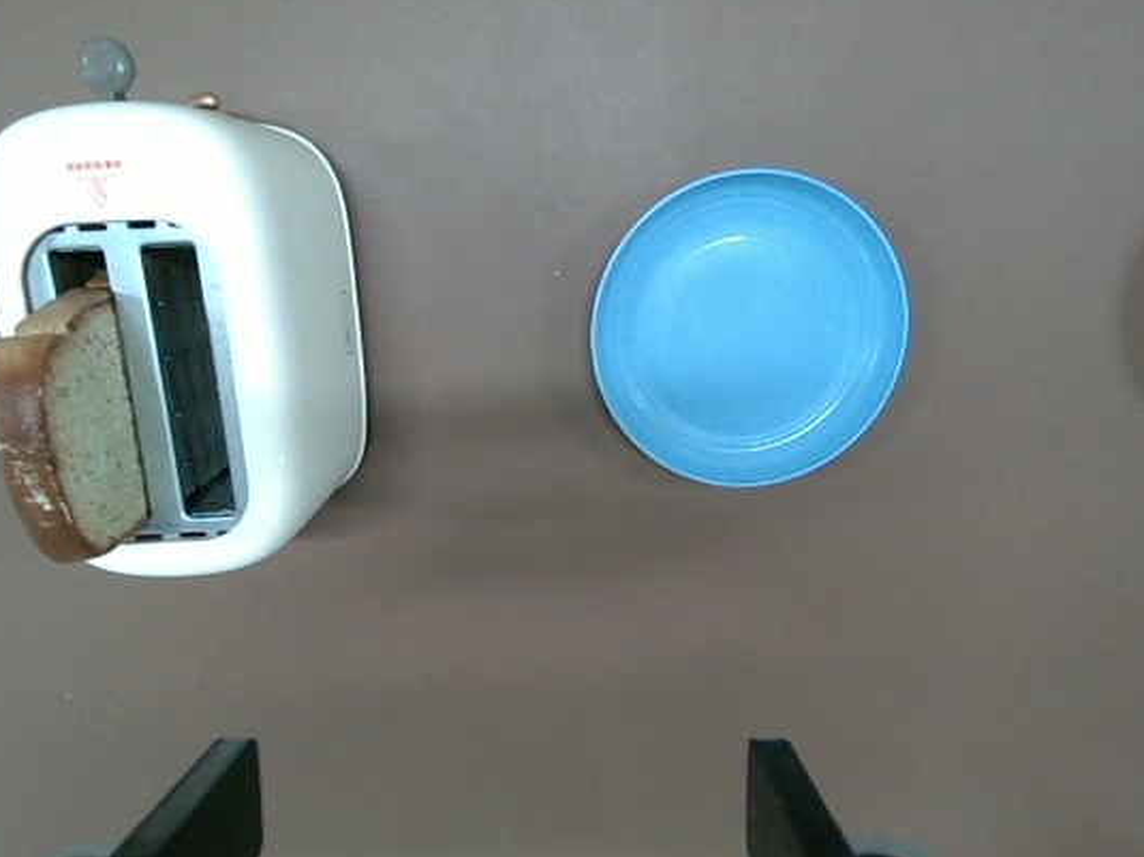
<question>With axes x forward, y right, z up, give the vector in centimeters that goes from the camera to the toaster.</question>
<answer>(36.2, -15.4, 10.2)</answer>
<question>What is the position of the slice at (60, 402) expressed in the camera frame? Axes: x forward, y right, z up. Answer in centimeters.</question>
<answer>(32.4, -19.6, 1.6)</answer>
